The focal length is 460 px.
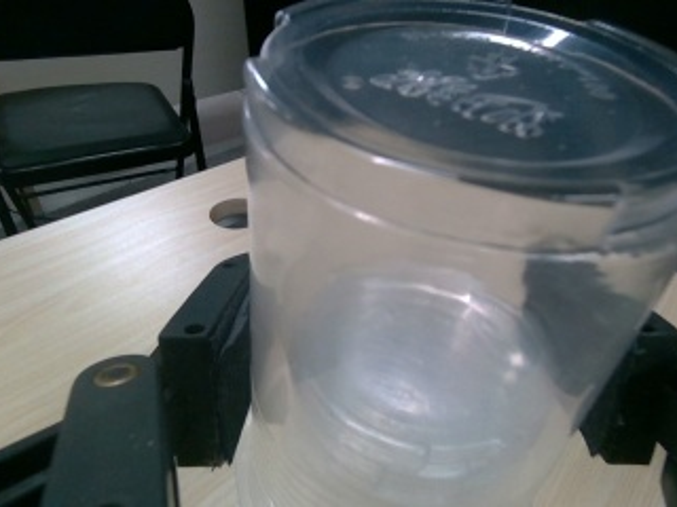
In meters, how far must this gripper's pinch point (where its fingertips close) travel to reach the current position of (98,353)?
0.253

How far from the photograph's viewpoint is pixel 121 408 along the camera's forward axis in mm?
60

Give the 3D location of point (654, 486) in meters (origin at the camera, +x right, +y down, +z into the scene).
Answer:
(0.179, 0.132, 0.252)

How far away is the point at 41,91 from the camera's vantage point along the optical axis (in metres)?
1.104

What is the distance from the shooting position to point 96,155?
94.4 cm

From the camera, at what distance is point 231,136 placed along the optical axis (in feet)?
5.789

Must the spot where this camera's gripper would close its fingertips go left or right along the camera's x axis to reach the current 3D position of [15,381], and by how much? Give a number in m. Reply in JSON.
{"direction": "left", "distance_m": 0.205}

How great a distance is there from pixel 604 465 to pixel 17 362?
356 mm

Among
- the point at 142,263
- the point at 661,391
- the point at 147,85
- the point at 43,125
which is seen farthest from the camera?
the point at 147,85

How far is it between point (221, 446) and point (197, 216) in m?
0.363

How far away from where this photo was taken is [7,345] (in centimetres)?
29.4

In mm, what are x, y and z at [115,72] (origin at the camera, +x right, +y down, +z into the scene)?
(-652, -530, 1349)

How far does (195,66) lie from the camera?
1.547 meters

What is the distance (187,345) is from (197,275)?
0.981 ft

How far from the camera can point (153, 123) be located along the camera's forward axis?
1047mm

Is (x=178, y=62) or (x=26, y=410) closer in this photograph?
(x=26, y=410)

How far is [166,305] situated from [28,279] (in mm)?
106

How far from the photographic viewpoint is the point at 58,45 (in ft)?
2.709

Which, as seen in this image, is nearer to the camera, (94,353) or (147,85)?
(94,353)

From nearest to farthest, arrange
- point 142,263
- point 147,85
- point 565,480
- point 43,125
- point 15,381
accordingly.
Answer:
point 565,480 < point 15,381 < point 142,263 < point 43,125 < point 147,85

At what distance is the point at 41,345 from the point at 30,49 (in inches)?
29.42

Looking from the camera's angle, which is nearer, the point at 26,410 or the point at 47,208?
the point at 26,410

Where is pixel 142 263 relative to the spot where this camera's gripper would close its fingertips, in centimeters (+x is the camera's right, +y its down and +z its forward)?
(-16.7, 0.1, 25.0)

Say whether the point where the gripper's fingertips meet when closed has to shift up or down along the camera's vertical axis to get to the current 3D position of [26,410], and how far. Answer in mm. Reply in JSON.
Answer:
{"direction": "down", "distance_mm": 82}

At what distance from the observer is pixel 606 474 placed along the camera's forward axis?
0.838ft

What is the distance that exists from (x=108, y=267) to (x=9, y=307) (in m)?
0.067

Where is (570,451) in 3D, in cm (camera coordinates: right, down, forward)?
(13.7, 11.7, 26.5)
